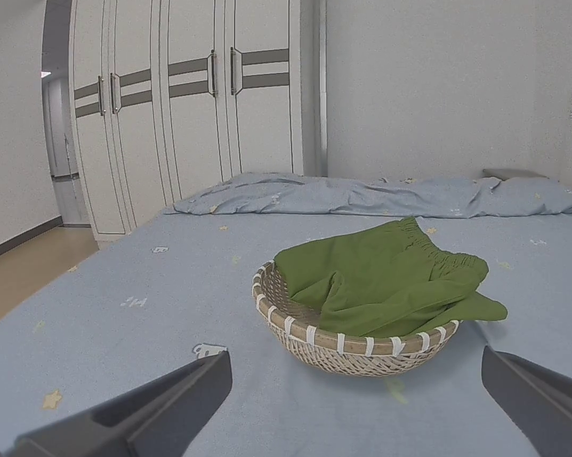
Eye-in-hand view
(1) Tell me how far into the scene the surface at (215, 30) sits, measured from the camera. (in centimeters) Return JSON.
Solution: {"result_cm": 126}
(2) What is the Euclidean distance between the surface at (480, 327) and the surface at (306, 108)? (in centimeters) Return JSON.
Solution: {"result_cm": 140}
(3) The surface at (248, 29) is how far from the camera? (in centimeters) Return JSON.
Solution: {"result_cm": 123}
